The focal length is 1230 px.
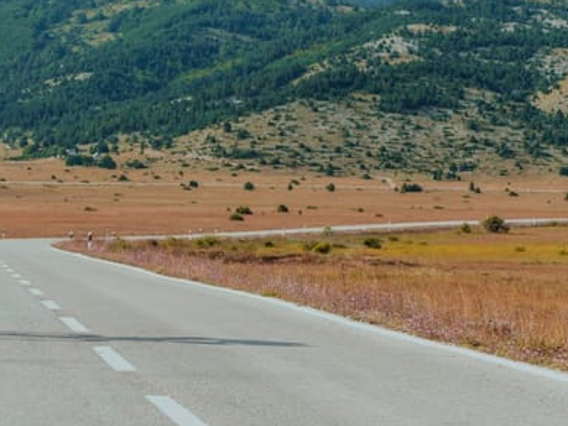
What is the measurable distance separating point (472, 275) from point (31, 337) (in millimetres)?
26188

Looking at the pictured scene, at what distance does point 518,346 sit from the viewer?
564 inches

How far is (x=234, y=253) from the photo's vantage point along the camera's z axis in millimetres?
49507

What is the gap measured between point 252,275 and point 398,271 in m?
11.2

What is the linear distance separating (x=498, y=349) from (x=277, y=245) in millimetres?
49017

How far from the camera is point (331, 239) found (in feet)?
236

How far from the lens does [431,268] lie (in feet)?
146

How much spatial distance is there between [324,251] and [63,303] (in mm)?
36793

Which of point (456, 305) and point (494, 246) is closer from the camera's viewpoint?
point (456, 305)

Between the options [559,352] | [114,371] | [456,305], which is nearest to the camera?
[114,371]

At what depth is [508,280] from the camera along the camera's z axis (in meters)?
36.3

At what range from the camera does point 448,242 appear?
72.9m

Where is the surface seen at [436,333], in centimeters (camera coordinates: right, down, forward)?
(193, 151, 1555)

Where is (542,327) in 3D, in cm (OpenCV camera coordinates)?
(356, 158, 1707)

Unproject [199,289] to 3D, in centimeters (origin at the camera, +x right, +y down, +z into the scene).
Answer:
(-173, 157, 2519)

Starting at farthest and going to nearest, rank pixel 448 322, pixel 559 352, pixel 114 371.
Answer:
pixel 448 322
pixel 559 352
pixel 114 371

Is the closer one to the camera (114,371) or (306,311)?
(114,371)

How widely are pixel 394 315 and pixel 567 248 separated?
47.0 meters

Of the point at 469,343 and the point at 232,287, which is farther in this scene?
the point at 232,287

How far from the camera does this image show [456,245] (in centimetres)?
6848

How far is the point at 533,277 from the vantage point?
131ft

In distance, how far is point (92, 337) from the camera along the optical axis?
14.5m

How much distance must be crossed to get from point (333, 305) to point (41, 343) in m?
6.98
